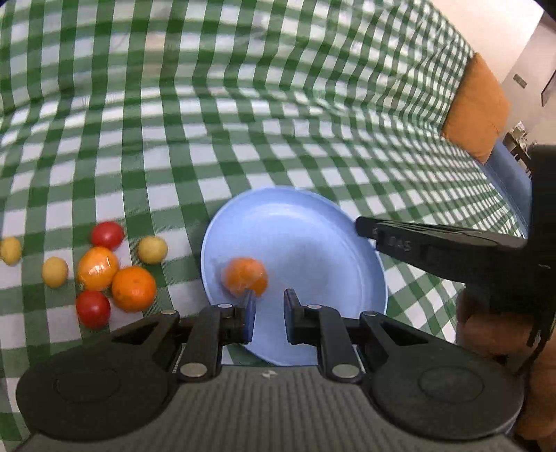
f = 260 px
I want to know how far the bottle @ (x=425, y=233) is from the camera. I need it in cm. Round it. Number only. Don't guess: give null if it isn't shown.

null

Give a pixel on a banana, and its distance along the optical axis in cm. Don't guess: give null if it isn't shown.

null

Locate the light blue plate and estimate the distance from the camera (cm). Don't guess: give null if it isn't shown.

(x=313, y=223), 31 cm

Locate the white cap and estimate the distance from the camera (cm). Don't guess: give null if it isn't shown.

null

